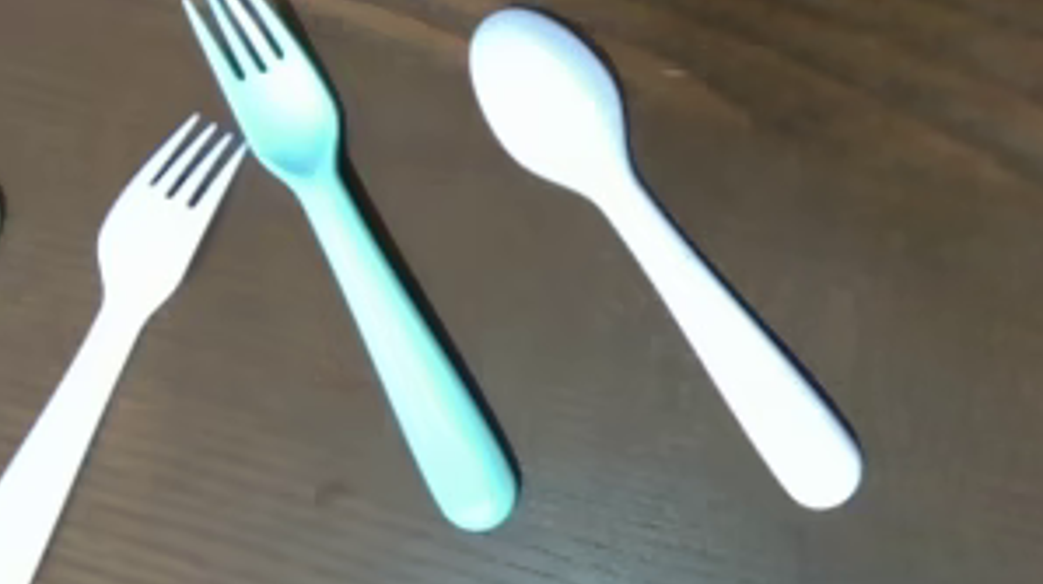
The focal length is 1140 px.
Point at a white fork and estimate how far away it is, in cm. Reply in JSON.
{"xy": [166, 208], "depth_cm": 30.9}
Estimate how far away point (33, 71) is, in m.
0.31
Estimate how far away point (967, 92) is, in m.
0.30
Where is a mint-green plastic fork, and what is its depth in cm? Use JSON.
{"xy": [257, 61], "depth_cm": 30.5}
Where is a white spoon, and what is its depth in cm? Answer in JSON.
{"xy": [547, 85], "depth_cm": 30.2}
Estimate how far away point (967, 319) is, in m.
0.31
